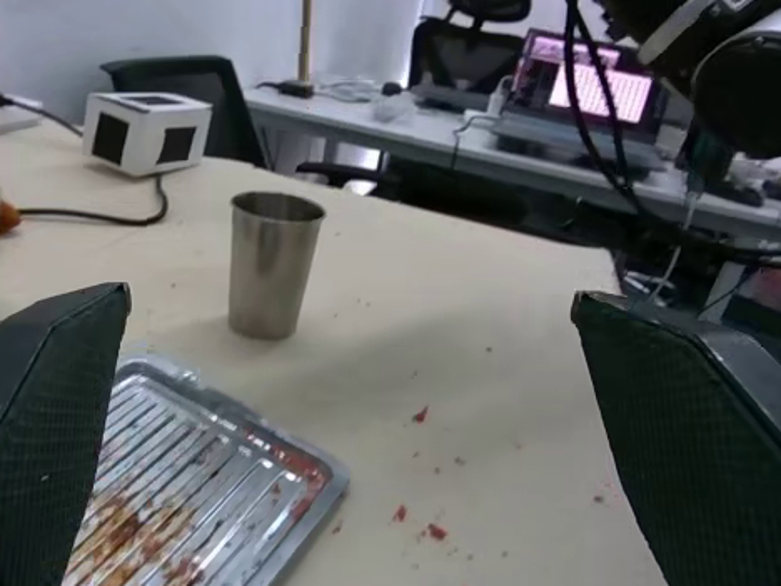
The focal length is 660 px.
Q1. Pick the nearer of the cup and the tray.
A1. tray

Q2. How distant is the cup from the tray, in millimetres? Roughly is fine. Just the number.
A2. 161

Q3. Ignore everything else; how wide is the cup, in millimetres? Roughly is fine. Just the number.
A3. 51

Q4. Determine the length of the cup. Give it in millimetres. Roughly is fine. Just the number.
A4. 99

